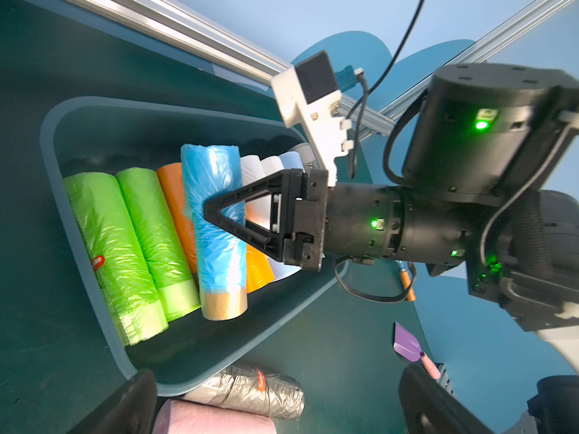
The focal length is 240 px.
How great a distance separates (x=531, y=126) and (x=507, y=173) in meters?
0.022

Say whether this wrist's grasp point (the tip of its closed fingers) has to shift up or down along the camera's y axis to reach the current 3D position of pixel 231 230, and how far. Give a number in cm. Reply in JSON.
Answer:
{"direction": "up", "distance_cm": 4.6}

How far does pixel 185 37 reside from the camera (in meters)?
0.313

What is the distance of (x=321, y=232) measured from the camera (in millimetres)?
164

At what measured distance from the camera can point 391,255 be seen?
7.25 inches

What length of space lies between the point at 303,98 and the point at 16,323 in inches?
10.69

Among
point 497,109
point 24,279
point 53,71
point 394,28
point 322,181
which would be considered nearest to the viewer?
point 497,109

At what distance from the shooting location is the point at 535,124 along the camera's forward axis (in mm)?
120

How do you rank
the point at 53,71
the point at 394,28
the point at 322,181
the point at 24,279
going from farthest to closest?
the point at 394,28 > the point at 53,71 > the point at 24,279 > the point at 322,181

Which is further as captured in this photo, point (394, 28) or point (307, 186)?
point (394, 28)

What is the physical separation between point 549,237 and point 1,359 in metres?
0.369

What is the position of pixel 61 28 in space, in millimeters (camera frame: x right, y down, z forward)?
(-251, -194, 266)

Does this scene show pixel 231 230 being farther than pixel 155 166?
No

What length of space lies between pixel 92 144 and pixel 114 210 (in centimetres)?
6.9

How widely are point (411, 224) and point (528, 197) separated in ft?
0.187

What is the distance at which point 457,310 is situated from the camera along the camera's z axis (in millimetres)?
677

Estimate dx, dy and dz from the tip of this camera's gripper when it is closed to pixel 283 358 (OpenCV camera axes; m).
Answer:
(-0.003, 0.133, 0.243)

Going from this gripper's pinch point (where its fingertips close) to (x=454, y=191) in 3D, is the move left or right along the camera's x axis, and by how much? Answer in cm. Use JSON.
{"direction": "right", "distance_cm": 10.0}

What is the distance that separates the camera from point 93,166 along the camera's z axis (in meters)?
0.241

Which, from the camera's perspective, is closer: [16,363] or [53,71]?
[16,363]

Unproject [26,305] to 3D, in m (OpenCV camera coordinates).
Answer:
(-0.213, 0.067, 0.179)

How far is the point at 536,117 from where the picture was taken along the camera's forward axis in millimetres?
119

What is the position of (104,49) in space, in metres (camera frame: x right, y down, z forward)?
(-0.223, -0.189, 0.293)

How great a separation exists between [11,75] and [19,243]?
153mm

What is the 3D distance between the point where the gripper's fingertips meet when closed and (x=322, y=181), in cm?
10.7

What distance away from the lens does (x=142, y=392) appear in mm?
74

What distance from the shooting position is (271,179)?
0.179 m
